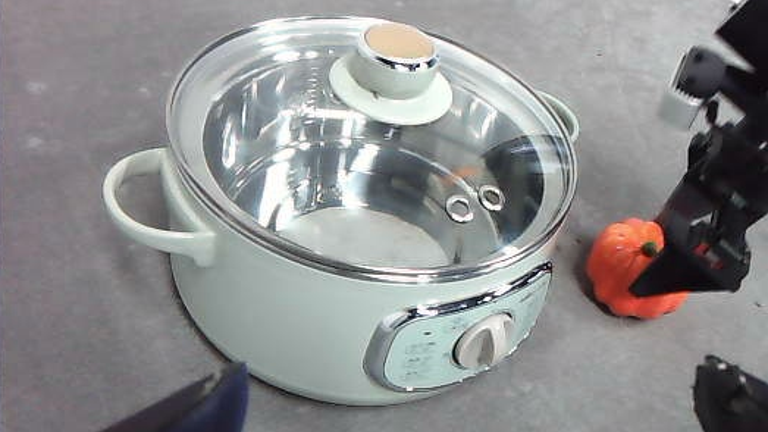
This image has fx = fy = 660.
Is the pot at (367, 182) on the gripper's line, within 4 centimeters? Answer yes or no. no
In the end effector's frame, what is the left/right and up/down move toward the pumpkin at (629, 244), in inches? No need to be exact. Move 5 inches right and 4 inches down.
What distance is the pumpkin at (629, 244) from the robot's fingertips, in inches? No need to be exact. 16 inches.
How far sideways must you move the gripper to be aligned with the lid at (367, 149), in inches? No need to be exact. About 3 inches left, I think.
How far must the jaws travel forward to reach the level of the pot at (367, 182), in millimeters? 392 millimeters ahead.
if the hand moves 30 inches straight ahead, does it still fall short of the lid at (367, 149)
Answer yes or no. no
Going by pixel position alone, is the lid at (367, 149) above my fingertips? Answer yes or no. Yes.
